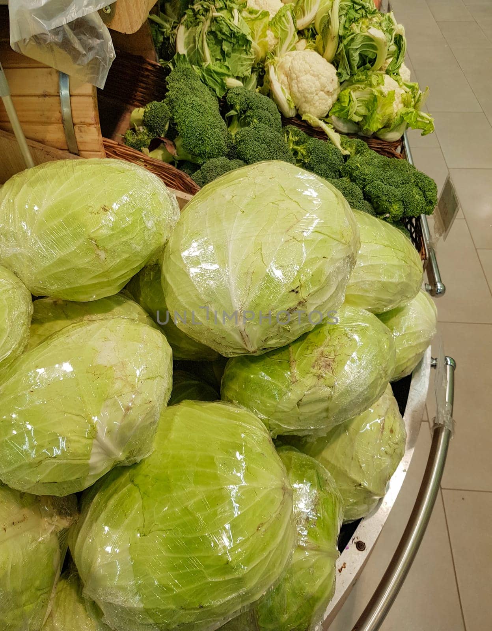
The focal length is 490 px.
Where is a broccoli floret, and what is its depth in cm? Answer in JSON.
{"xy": [197, 116], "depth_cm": 81.4}
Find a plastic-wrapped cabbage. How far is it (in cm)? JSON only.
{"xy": [258, 258], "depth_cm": 42.1}
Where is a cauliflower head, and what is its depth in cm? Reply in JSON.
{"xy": [308, 82], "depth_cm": 95.9}
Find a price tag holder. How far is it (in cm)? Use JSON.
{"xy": [446, 210], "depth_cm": 74.4}
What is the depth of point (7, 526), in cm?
39.0
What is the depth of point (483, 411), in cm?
98.0
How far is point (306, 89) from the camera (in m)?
0.963
